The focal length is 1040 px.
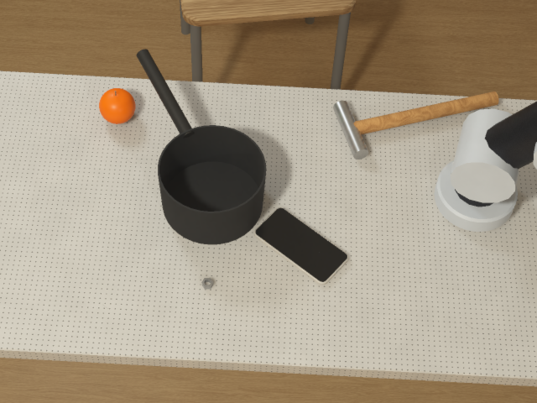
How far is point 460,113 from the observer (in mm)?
1826

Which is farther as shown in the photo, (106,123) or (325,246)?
(106,123)

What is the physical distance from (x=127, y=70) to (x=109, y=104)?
1336mm

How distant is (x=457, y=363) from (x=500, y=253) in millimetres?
212

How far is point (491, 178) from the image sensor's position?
1579 mm

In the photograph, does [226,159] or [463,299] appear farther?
[226,159]

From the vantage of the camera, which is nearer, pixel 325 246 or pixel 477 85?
pixel 325 246

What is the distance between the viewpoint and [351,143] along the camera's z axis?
1.75 meters

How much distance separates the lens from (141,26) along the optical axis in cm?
315.4

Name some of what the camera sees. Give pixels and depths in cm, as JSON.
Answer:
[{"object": "phone", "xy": [301, 246], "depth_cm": 165.2}]

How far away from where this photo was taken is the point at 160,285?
1.61m

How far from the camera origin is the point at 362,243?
1668 millimetres

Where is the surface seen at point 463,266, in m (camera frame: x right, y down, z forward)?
(0.309, 0.103, 1.650)

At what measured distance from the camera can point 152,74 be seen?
1.70 m

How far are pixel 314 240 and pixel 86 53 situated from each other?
163.3cm

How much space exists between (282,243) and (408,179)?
0.25m

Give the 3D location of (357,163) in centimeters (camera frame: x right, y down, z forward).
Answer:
(15.1, -6.5, 175.8)

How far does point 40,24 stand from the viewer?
3145mm
